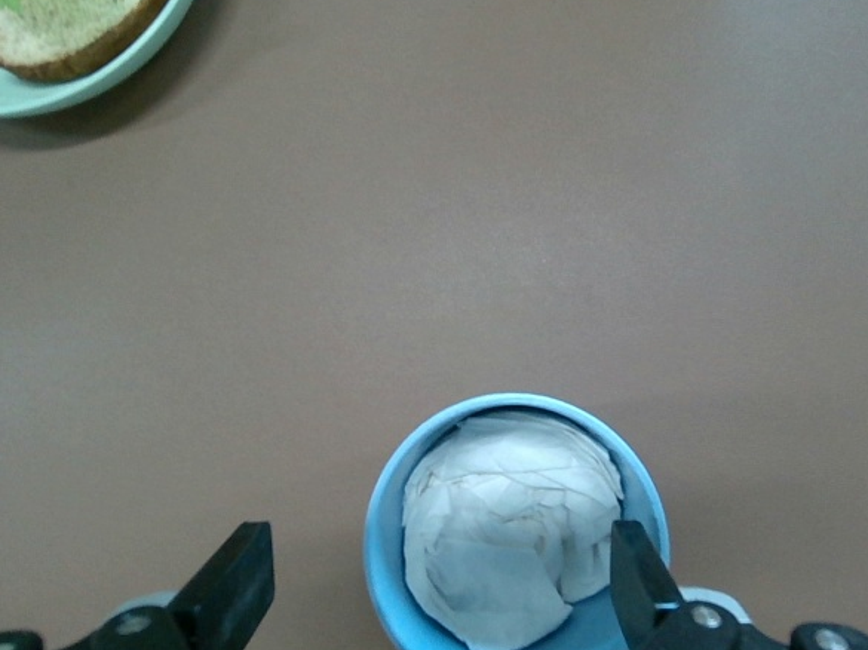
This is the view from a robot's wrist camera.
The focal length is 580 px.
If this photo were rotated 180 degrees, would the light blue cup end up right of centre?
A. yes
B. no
B
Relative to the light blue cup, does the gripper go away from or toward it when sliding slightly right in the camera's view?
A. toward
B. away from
A
